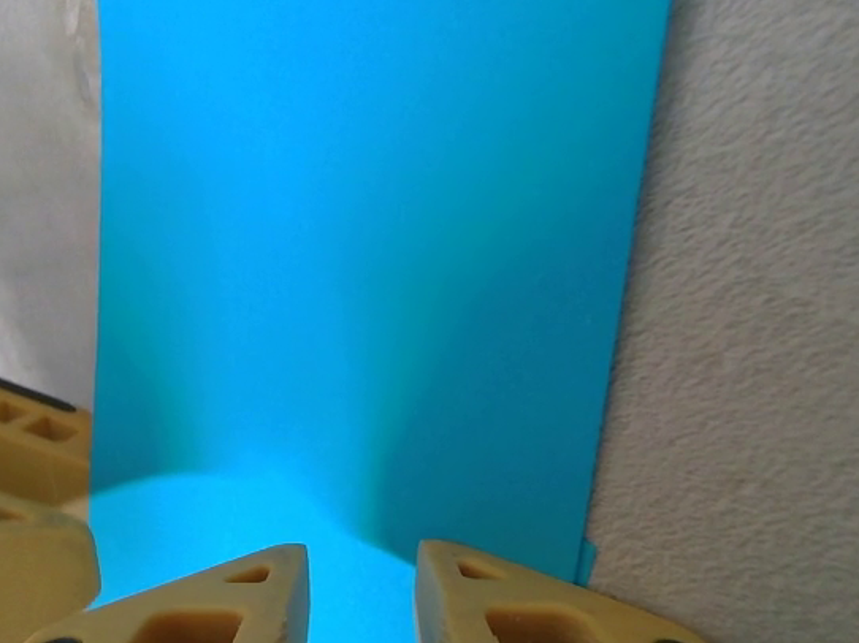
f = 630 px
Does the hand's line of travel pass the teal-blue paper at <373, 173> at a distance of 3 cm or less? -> no
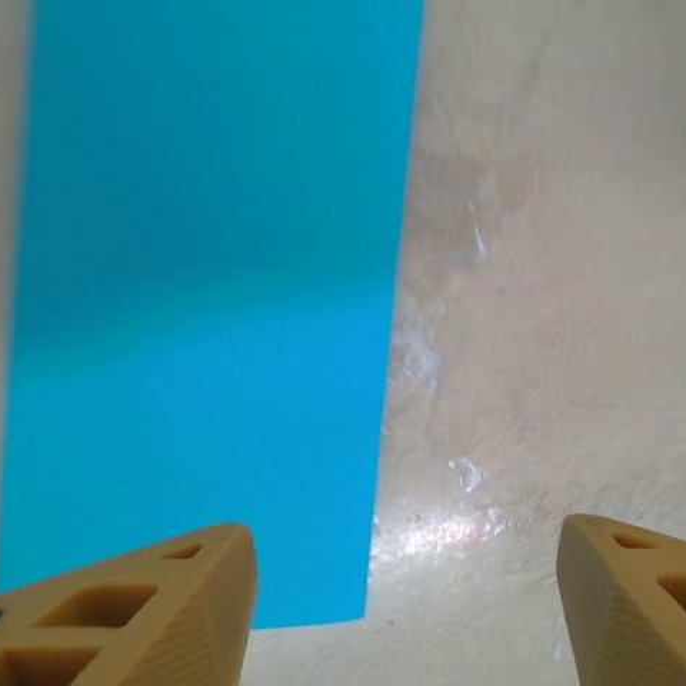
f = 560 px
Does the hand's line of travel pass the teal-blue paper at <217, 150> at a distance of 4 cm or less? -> no
